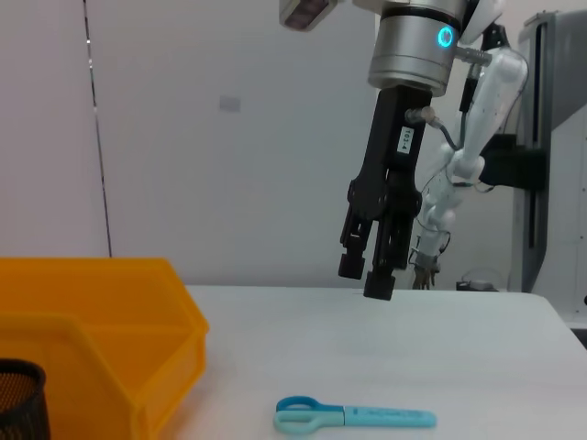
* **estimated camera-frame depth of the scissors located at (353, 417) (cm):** 42.9
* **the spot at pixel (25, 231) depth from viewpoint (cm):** 65.7
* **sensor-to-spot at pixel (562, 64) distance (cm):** 178.4
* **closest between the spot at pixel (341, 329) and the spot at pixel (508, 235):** spot at pixel (341, 329)
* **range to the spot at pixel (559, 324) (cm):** 60.2
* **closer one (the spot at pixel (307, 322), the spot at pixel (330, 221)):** spot at pixel (307, 322)
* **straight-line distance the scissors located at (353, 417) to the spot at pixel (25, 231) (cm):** 44.5
